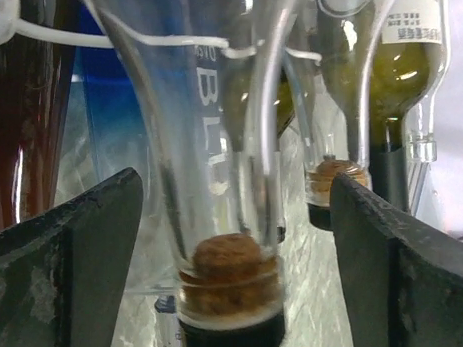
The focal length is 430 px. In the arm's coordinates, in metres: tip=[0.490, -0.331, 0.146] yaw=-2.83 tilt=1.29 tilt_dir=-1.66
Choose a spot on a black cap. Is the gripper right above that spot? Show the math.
Black cap: at (242, 339)
Spot straight below the gripper: (39, 184)
Gap right in the picture ≈ -0.028 m (measured in the arm's xy plane; from this camera angle, the point appears right of the landing spot)
Gap up in the picture ≈ -0.042 m
Picture right, in the arm's axes = (cos(yaw), sin(yaw)) = (cos(-2.83), sin(-2.83)) = (-0.952, -0.307)
Picture up, in the arm's axes = (-sin(yaw), cos(yaw)) = (0.307, -0.952)
Move = gap right × picture right + gap up × picture up = -0.028 × (-0.952, -0.307) + (-0.042) × (0.307, -0.952) = (0.014, 0.049) m
Goal = tip + move = (0.490, -0.331) + (0.014, 0.049) = (0.504, -0.282) m
Length of the move = √(0.014² + 0.049²) = 0.051 m
Lined up (within 0.02 m)? 0.051 ≥ 0.02, so no
